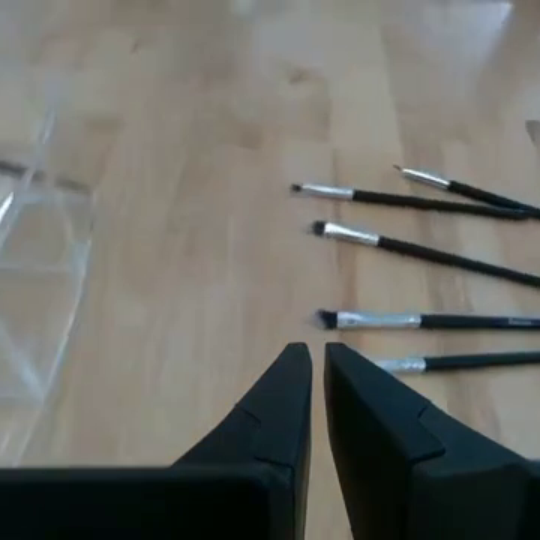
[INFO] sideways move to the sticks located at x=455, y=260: Right 9.5 centimetres
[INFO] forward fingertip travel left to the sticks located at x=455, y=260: 16.1 centimetres
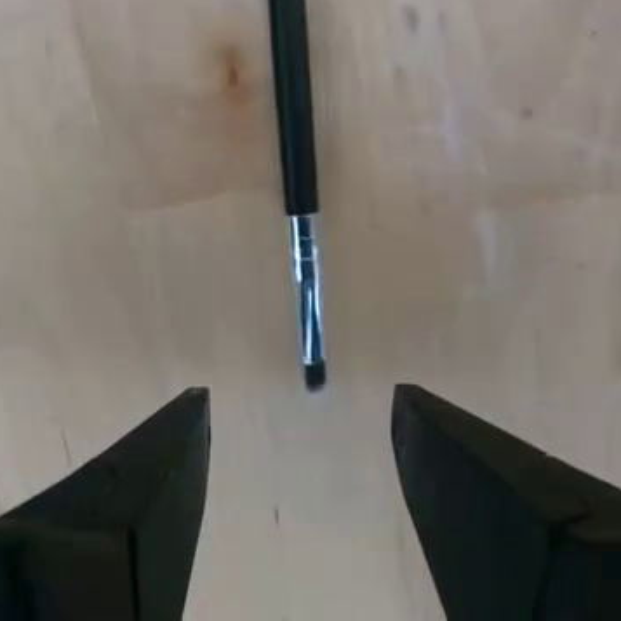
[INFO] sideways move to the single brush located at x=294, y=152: Left 0.1 centimetres
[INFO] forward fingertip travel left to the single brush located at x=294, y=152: 0.9 centimetres
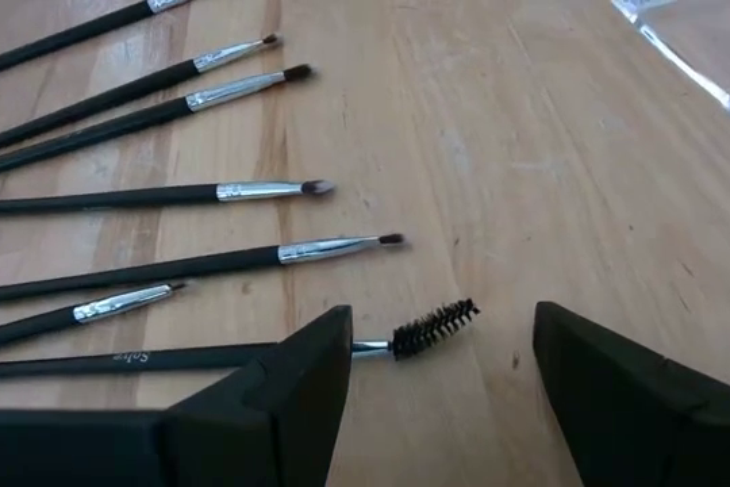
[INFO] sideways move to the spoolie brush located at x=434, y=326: Left 0.1 centimetres
